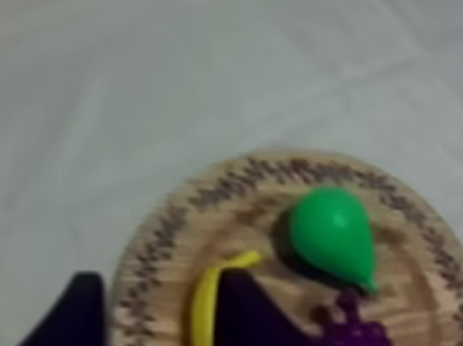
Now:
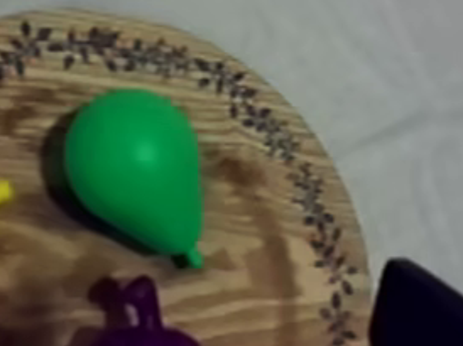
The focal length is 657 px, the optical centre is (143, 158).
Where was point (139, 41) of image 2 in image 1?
[320, 164]
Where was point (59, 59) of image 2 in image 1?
[275, 178]
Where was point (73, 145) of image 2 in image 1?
[294, 224]
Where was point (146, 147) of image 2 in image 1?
[340, 217]
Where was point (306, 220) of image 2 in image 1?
[436, 261]
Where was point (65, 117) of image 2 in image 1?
[282, 213]
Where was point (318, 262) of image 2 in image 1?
[447, 286]
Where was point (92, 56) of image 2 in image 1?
[293, 175]
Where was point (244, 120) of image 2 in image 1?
[389, 205]
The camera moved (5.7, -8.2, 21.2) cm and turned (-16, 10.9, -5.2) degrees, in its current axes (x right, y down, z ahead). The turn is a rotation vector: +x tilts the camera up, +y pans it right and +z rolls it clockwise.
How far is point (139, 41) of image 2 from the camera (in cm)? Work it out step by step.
Same point in image 1: (320, 164)
Lens distortion: too large to triangulate
Depth by eye ≈ 36.3 cm
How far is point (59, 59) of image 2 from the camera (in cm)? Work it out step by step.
Same point in image 1: (275, 178)
Lens distortion: small
Without the rotation = (275, 178) rotated by (16, -10.9, 5.2) degrees = (156, -1)
Disparity in x = 156 − 59 = 97 px
Pixels from centre = 156 − 143 = 13 px
Depth = (focal length × move right − pixels from centre × move ahead) ÷ disparity = (657 × 5.7 − 13 × 21.2) ÷ 97 = (3744.9 − 275.6) ÷ 97 = 3469.3 ÷ 97 = 35.8 cm
